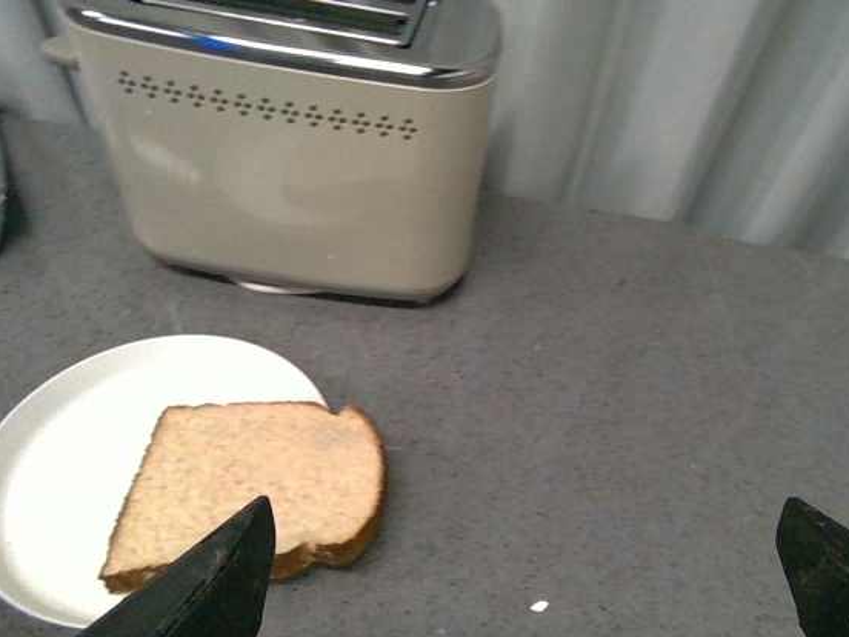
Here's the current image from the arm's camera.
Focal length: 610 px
(1) In image coordinates, is the end effector's position left of the bread? Yes or no?
Solution: No
(2) To get to the toaster, does the bread need to travel up or down in the frame?
Solution: up
(3) Does the toaster need moving right or left to be centred horizontally in the frame?
Solution: right
(4) Would the fingertips overshoot the level of the bread were the gripper moved 0.4 m forward along its axis? Yes or no?
Solution: Yes
